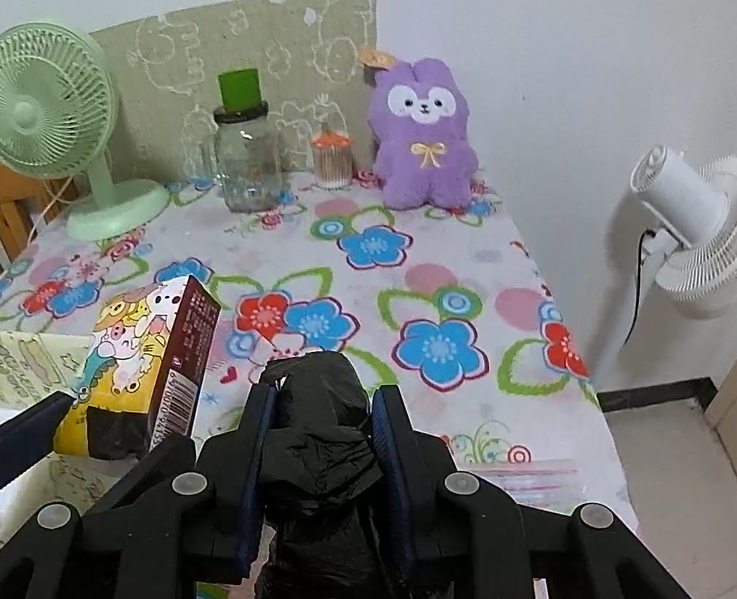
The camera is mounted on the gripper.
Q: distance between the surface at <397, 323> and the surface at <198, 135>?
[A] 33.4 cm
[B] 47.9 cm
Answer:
B
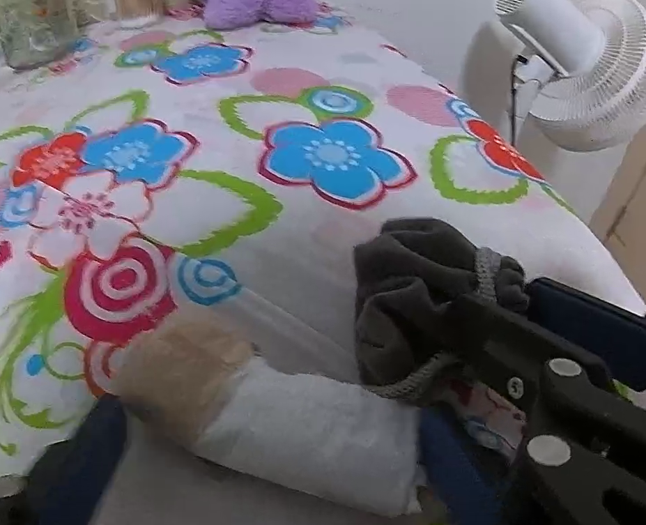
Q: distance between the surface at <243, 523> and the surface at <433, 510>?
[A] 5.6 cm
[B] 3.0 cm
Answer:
A
